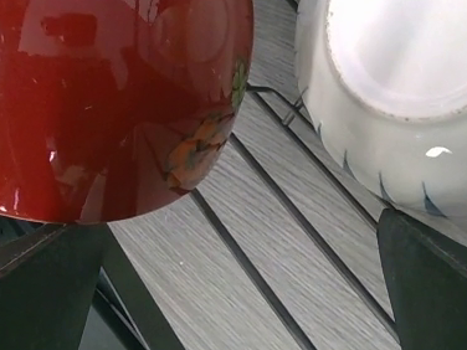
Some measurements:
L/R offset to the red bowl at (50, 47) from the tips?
Looks like 3.7 cm left.

